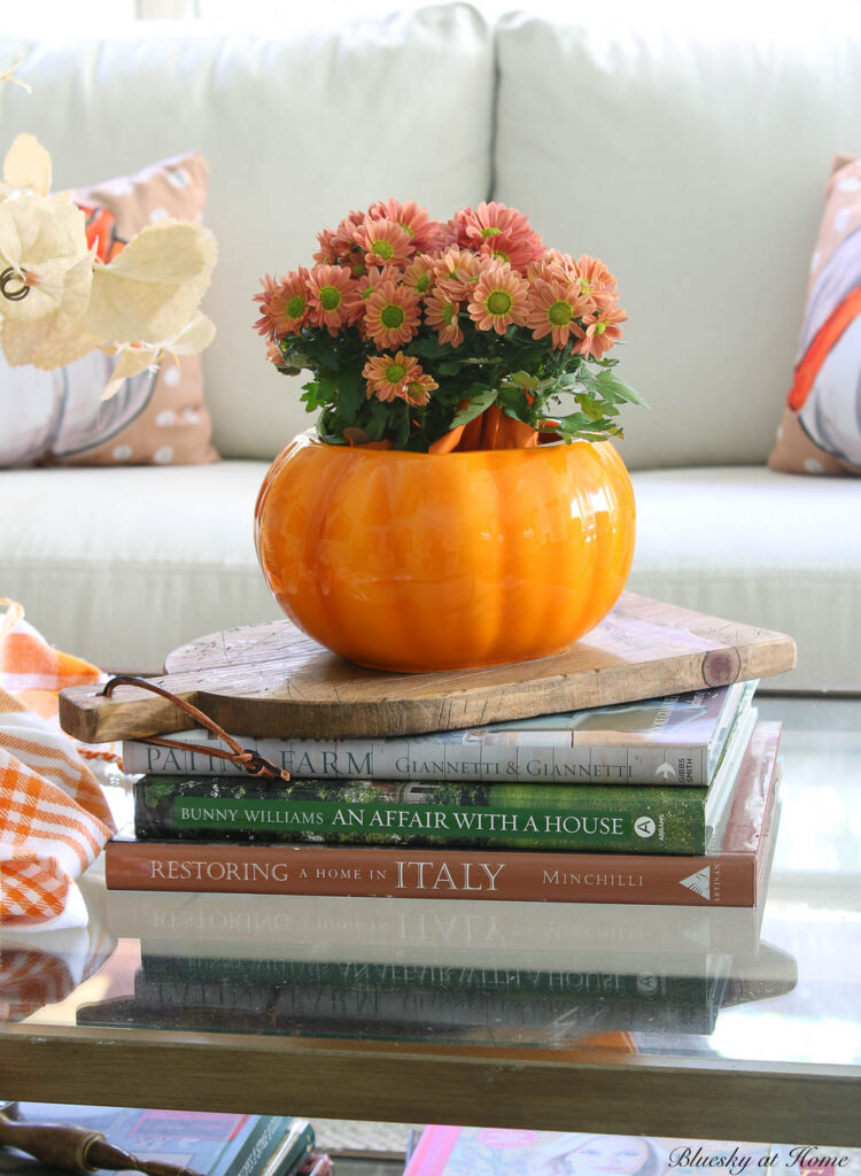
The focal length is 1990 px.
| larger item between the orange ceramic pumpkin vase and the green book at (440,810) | The green book. |
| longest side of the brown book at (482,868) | 294 mm. |
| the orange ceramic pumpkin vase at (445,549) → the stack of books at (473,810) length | 121 mm. |
